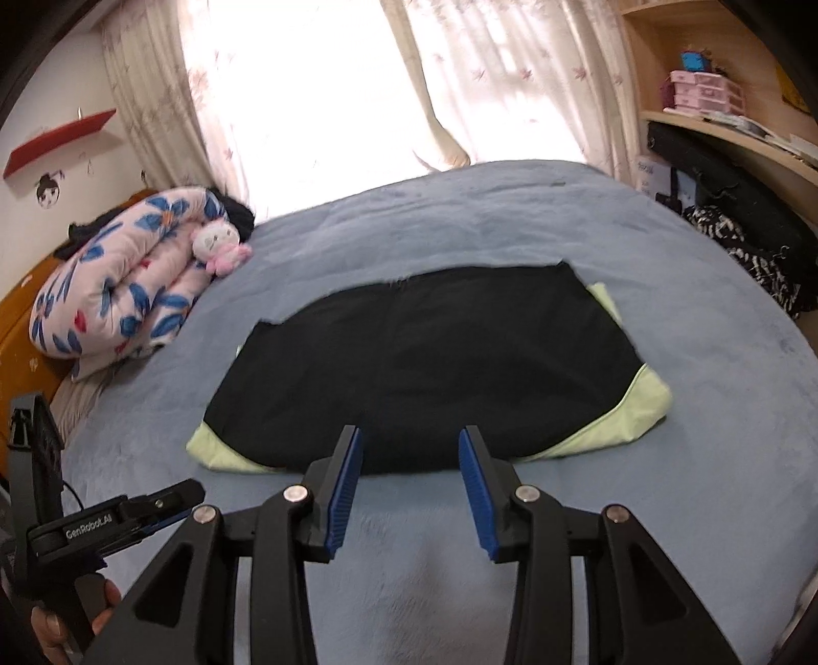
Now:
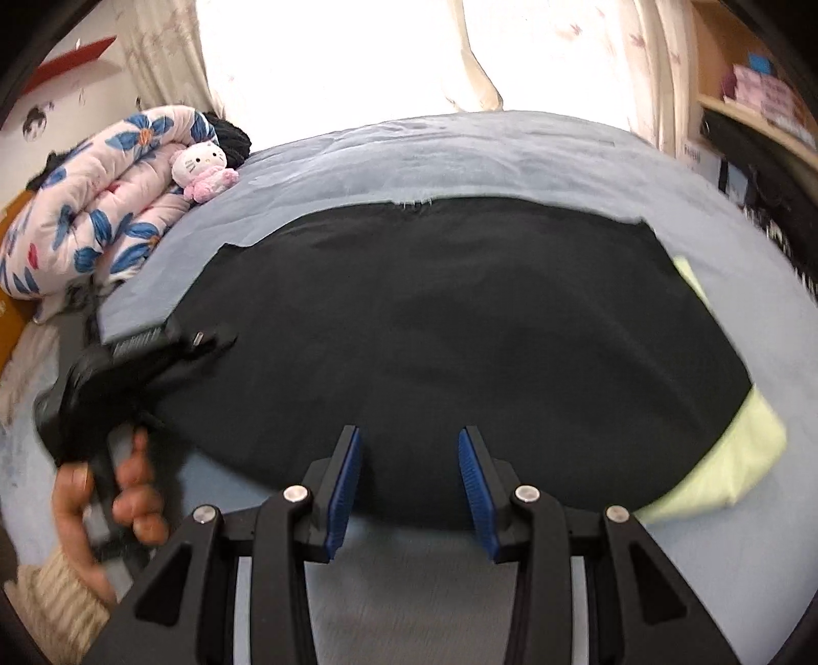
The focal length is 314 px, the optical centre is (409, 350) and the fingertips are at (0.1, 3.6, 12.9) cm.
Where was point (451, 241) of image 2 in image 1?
[422, 308]
